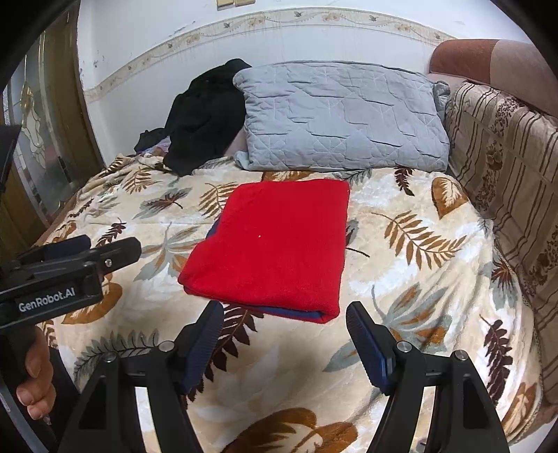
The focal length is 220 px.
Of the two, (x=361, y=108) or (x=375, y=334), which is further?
(x=361, y=108)

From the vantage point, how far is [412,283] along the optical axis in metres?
0.254

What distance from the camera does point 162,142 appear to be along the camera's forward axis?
70.9cm

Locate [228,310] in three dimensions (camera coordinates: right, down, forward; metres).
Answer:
(-0.069, 0.082, 0.255)

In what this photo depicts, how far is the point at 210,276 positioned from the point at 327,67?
58.8cm

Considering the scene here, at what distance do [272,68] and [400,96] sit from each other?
14.07 inches

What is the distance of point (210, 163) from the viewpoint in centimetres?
58.4

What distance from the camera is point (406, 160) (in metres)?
0.439

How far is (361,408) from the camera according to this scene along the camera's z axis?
0.150m

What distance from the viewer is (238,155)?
528mm

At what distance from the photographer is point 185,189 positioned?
48.9 centimetres

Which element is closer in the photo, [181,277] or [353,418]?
[353,418]

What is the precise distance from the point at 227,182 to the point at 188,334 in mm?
462

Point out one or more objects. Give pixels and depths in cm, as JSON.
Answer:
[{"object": "red garment", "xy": [274, 244], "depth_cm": 27.2}, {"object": "pillow", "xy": [342, 115], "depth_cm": 43.2}, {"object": "blanket", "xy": [418, 278], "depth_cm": 25.6}]

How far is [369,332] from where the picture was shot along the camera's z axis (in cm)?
8.6

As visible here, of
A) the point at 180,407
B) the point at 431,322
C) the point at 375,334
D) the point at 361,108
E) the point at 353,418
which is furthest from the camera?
the point at 361,108

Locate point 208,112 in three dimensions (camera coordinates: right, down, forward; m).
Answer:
(-0.236, -0.418, 0.552)

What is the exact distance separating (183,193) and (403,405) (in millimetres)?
540
